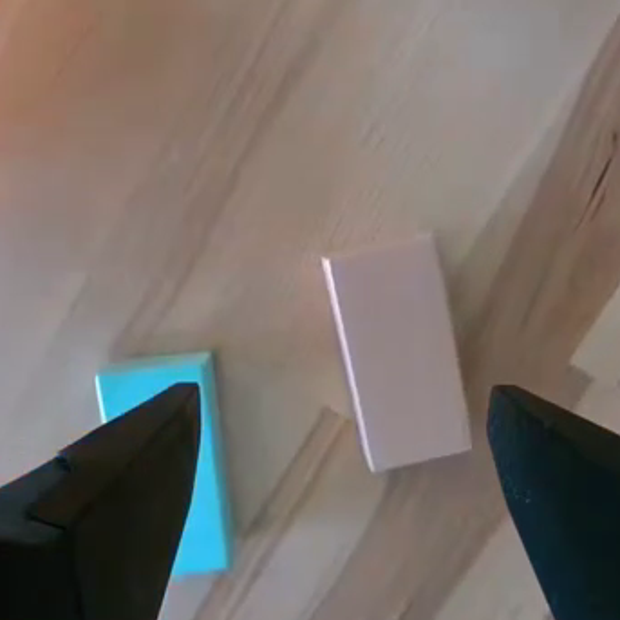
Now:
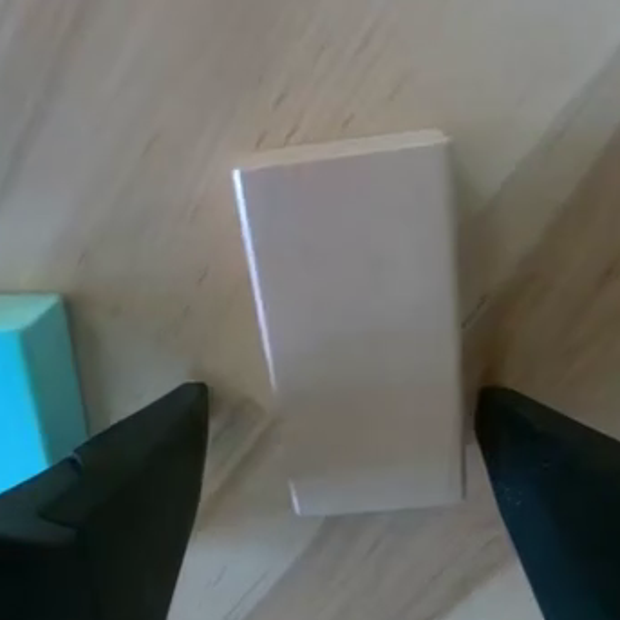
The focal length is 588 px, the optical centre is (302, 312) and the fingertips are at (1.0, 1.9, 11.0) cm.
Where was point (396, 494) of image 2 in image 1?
[434, 446]
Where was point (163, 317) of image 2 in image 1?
[274, 359]
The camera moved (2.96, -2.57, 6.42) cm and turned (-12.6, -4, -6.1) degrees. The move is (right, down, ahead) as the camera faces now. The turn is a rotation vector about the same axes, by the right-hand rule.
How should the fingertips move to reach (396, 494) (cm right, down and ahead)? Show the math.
In image 1: (434, 446)
Lens distortion: small
With the camera's turn undone = (434, 446) rotated by (12.6, 4, 6.1) degrees = (465, 331)
Disparity in y = 331 - 494 = -163 px
Pixels from centre = 331 - 312 = 19 px
Depth = (focal length * move down - pixels from centre * move ahead) / disparity = (588 * (-2.57) - 19 * 6.42) / (-163) = (-1511.16 - 121.98) / (-163) = -1633.14 / (-163) = 10.0 cm
Right of the camera = (x - centre x) * depth / focal length = (396 - 302) * 10.0 / 588 = 1.6 cm
Down from the camera = (y - centre y) * depth / focal length = (494 - 312) * 10.0 / 588 = 3.1 cm
From the fingertips = (right, down, depth) - fingertips = (1.6, 3.1, 10.0) - (1.0, 1.9, 11.0) = (0.6, 1.2, -1.0) cm
If I closed now, would that point be between the fingertips? yes
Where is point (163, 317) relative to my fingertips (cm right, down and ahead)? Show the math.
In image 1: (274, 359)
Lens distortion: small
With the camera's turn undone = (274, 359) rotated by (12.6, 4, 6.1) degrees = (317, 228)
Disparity in x = 317 - 163 = 154 px
Pixels from centre = 317 - 302 = 15 px
Depth = (focal length * move right - pixels from centre * move ahead) / disparity = (588 * 2.96 - 15 * 6.42) / 154 = (1740.48 - 96.3) / 154 = 1644.18 / 154 = 10.7 cm
Right of the camera = (x - centre x) * depth / focal length = (163 - 302) * 10.7 / 588 = -2.5 cm
Down from the camera = (y - centre y) * depth / focal length = (317 - 312) * 10.7 / 588 = 0.1 cm
From the fingertips = (right, down, depth) - fingertips = (-2.5, 0.1, 10.7) - (1.0, 1.9, 11.0) = (-3.5, -1.8, -0.3) cm
If I closed now, would that point be between the fingertips? no
